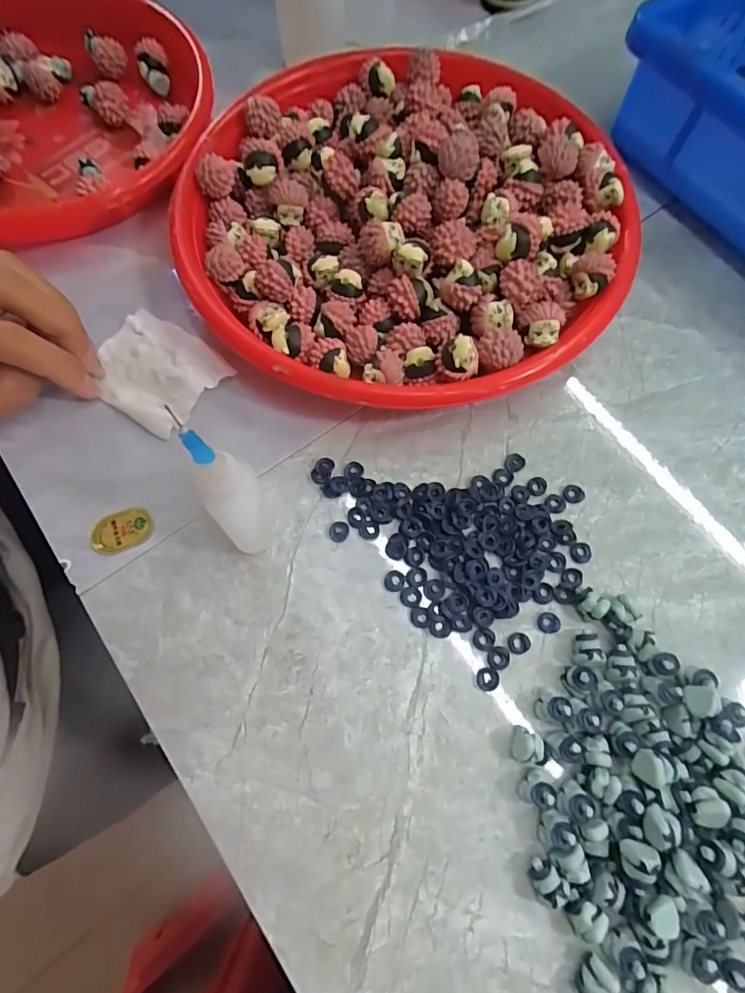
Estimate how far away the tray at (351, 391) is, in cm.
25.3
